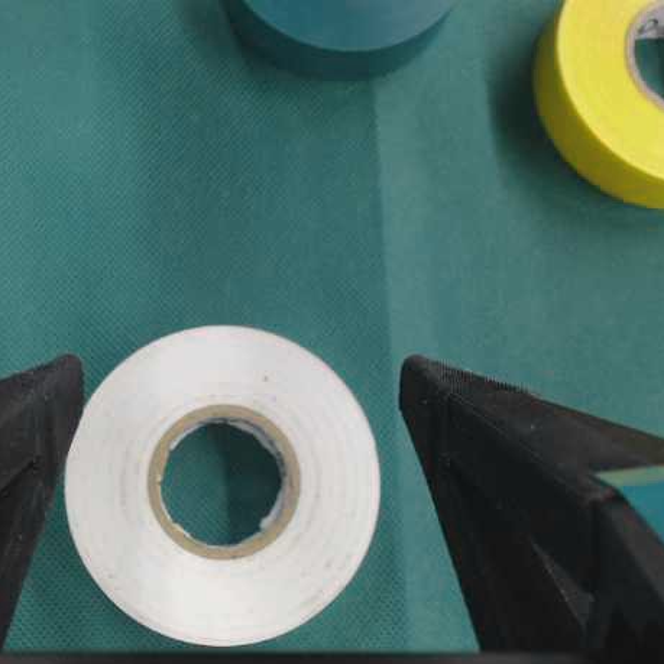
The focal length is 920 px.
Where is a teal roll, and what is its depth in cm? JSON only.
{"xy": [332, 39], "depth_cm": 24.4}
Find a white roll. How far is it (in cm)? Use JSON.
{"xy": [196, 592], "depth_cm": 21.4}
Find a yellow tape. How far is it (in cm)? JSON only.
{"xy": [627, 141], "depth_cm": 24.1}
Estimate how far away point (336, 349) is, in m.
0.246
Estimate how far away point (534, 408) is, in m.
0.124
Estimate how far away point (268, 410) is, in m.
0.224
